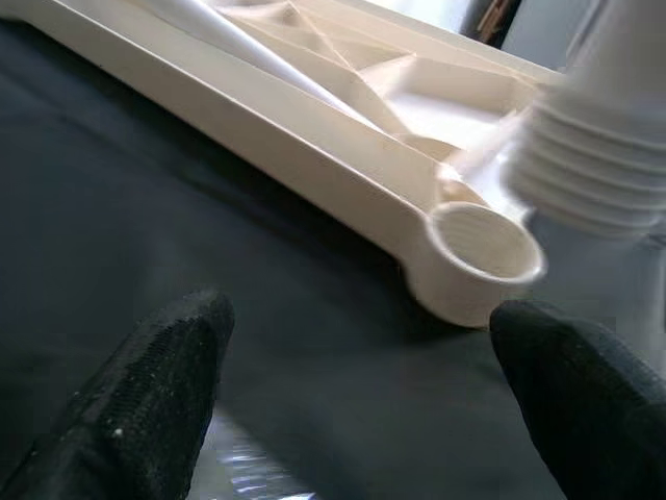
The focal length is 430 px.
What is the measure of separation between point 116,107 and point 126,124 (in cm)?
2.5

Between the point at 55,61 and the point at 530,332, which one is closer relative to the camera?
the point at 530,332

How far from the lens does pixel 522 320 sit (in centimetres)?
8.6

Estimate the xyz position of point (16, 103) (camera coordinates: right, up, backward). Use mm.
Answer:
(-205, 94, -269)

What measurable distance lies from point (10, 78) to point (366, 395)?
12.61 inches

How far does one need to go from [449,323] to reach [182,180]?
6.29 inches

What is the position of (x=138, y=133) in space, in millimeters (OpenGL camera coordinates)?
(-124, 73, -263)

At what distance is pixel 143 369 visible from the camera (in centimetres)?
6.5

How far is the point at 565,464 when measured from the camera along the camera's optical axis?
0.075m

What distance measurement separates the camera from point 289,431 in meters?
0.138

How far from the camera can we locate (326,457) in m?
0.134

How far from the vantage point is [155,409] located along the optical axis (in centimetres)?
6.2

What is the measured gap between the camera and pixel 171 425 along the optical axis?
67 mm

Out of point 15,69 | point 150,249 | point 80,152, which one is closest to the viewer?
point 150,249

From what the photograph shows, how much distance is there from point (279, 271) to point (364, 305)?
0.042 m

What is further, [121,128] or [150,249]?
[121,128]

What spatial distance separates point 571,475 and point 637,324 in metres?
0.175

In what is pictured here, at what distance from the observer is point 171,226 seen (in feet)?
0.673

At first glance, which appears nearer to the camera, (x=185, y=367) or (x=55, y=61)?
(x=185, y=367)

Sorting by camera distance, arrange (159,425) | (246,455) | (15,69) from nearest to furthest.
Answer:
1. (159,425)
2. (246,455)
3. (15,69)

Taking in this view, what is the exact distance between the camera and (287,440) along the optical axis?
5.37 inches

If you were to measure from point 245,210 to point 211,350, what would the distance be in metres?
0.147

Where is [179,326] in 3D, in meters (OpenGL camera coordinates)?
(-0.028, -0.013, -0.075)
